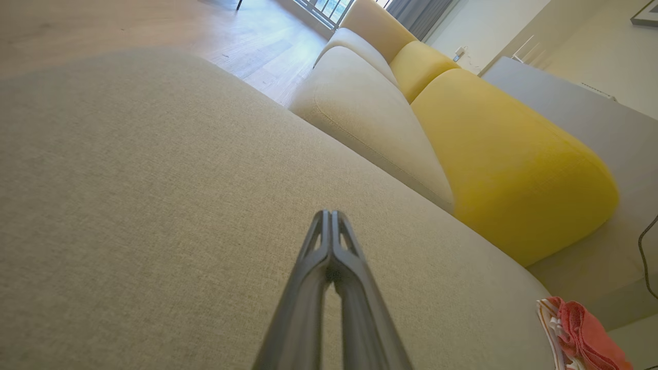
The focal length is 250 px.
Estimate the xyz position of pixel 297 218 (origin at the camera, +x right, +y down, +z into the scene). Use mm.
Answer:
(-30, 41, 257)

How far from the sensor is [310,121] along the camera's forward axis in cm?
65.0

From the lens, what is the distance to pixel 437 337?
0.840 feet

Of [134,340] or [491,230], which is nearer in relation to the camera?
[134,340]

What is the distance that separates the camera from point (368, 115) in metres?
0.738

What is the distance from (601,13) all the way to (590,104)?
1036 millimetres

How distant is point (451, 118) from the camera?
1.074 meters

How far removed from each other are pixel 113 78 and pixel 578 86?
1.450 meters

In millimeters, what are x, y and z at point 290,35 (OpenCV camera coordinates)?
(-327, -1249, 2203)

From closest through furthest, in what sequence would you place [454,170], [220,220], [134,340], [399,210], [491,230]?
[134,340] < [220,220] < [399,210] < [491,230] < [454,170]

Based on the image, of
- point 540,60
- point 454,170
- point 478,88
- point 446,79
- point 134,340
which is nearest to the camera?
point 134,340

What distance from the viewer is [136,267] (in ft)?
0.514

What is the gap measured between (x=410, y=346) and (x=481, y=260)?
29.9 cm

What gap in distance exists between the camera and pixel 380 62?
176.5 centimetres

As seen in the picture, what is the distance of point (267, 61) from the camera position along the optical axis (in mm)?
1508

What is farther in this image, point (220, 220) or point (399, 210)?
point (399, 210)

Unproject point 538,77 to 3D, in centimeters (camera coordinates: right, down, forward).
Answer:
(101.4, -48.4, 117.5)

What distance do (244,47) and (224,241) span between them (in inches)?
61.06

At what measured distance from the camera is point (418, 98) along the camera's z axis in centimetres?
146.3

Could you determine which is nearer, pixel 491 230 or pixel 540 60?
pixel 491 230

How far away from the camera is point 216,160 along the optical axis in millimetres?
251

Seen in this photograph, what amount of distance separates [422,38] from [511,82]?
2099mm

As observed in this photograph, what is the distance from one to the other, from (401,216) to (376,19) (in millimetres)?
2430
